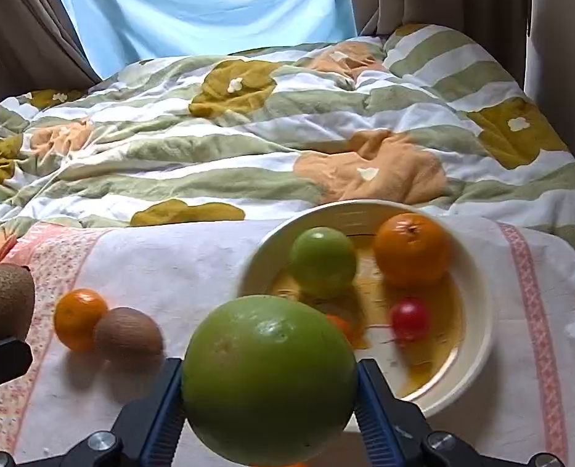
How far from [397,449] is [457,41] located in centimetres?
104.9

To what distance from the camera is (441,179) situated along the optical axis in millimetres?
619

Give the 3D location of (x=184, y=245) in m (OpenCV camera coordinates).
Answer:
(-0.105, 0.011, 0.376)

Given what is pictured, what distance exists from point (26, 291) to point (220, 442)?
4.55 inches

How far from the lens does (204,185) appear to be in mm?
723

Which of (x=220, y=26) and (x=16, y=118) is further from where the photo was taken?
(x=220, y=26)

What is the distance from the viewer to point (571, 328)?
0.236 meters

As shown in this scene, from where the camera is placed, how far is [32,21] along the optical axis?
106.8cm

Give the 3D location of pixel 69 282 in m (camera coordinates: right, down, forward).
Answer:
(-0.243, 0.050, 0.369)

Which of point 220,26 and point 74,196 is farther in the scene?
point 220,26

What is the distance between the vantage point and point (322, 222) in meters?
0.330

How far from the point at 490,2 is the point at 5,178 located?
5.322ft

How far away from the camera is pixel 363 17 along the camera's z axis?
3.602ft

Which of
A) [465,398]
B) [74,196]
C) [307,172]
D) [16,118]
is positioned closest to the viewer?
[465,398]

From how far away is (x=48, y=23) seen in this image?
1.110m

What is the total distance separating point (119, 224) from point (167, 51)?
1.005 meters

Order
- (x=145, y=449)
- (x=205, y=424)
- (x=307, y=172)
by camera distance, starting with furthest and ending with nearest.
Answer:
1. (x=307, y=172)
2. (x=205, y=424)
3. (x=145, y=449)

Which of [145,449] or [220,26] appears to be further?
[220,26]

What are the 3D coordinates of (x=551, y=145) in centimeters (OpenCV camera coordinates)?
(51.6, -18.6, 59.4)

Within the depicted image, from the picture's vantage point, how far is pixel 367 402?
0.300ft

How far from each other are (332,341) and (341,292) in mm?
192

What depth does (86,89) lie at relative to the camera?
137.7 cm
